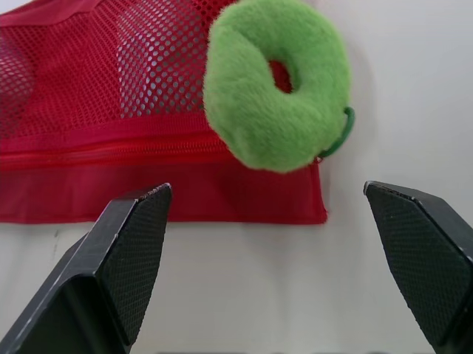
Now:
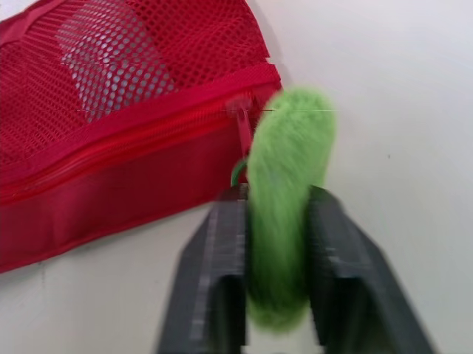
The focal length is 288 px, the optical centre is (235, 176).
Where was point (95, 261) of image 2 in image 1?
hidden
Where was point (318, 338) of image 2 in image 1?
on the gripper
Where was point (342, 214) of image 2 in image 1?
on the gripper
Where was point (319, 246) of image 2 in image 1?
on the gripper
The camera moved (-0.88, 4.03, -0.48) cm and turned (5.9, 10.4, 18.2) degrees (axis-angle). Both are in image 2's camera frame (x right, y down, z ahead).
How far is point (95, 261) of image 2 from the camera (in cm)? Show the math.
In image 1: hidden, so can't triangulate
Estimated depth: about 13.1 cm
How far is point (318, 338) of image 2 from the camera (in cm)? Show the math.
In image 1: it moves with the camera, so can't triangulate
Estimated depth: about 6.9 cm
